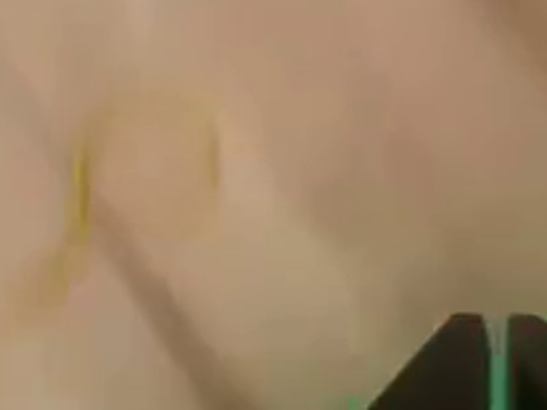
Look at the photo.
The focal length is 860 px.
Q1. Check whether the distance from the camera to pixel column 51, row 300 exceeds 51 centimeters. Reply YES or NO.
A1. NO

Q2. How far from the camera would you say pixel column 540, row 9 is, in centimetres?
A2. 22.1 centimeters

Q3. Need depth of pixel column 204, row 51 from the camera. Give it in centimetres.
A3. 24.3 centimeters

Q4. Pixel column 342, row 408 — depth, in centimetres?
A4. 24.9 centimeters

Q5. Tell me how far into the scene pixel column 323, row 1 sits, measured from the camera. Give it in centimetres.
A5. 23.4 centimeters

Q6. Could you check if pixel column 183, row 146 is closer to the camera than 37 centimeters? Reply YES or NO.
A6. YES

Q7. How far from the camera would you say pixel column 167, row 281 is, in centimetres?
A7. 25.5 centimeters

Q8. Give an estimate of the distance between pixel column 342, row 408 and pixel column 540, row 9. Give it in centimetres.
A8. 12.6 centimeters

